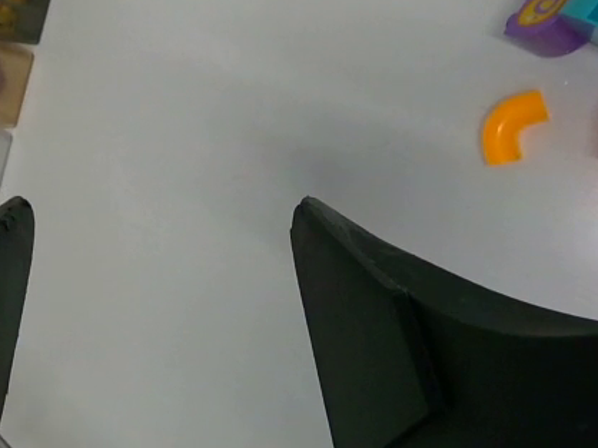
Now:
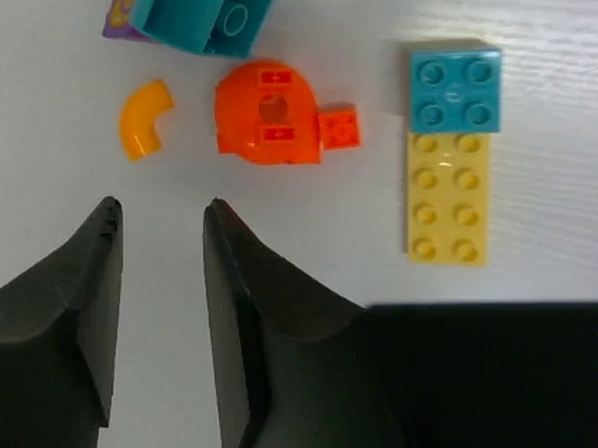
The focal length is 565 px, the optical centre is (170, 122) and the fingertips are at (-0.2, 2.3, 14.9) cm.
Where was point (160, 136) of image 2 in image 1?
[523, 147]
